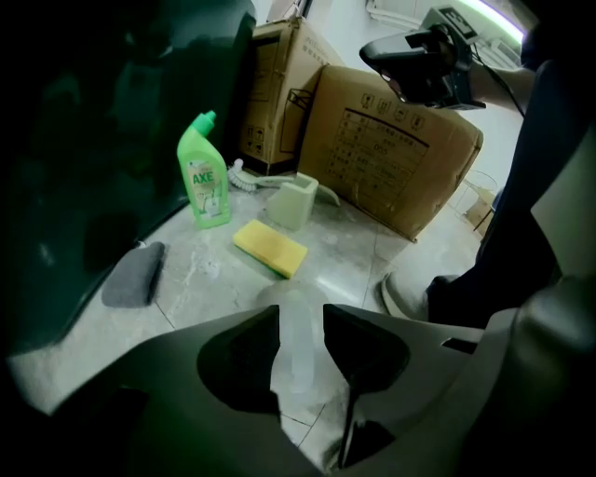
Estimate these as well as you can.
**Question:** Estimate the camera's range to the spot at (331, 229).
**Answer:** 41.6 cm

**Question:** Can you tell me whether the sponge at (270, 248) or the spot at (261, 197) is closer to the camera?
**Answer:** The sponge at (270, 248)

